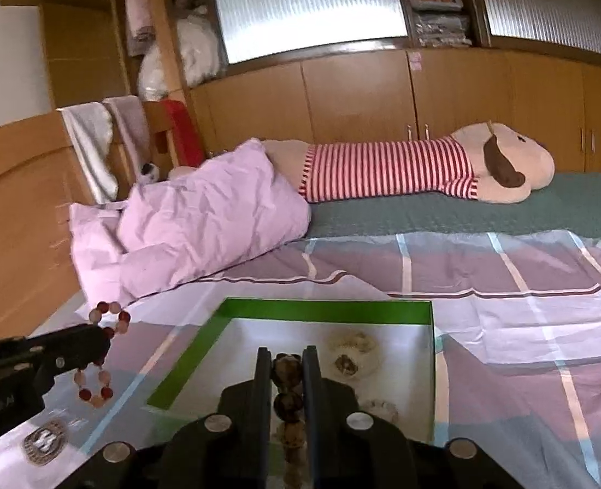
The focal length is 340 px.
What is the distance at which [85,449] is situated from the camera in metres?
0.30

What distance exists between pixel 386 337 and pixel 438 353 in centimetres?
6.9

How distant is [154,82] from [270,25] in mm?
504

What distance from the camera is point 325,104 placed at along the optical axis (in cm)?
114.2

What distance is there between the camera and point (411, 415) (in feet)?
0.98

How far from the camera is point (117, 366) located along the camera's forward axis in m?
0.45

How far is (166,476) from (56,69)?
2.51 metres

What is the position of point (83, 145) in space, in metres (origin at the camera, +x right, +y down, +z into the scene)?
(-0.534, -0.258, 0.688)

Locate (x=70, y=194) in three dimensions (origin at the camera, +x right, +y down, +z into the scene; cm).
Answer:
(-55.0, -13.2, 66.8)

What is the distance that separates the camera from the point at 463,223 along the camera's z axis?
72.5 cm

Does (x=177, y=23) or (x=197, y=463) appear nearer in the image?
(x=197, y=463)

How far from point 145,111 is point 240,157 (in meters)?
0.42

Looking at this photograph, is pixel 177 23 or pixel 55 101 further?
pixel 55 101

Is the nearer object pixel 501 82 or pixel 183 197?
pixel 183 197

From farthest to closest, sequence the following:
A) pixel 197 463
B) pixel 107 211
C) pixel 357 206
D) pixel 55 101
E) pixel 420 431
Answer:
pixel 55 101 > pixel 357 206 > pixel 107 211 > pixel 420 431 > pixel 197 463

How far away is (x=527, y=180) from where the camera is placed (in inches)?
30.65

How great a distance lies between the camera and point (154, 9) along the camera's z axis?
98.9cm

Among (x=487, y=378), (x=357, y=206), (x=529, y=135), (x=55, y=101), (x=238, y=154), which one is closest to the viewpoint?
(x=487, y=378)

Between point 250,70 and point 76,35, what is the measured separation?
1.74 m

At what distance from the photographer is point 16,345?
0.12 m

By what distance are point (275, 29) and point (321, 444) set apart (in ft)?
4.49

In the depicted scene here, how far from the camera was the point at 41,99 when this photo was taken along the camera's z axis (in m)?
1.49

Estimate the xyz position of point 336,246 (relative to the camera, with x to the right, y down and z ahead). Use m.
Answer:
(0.077, 0.004, 0.708)
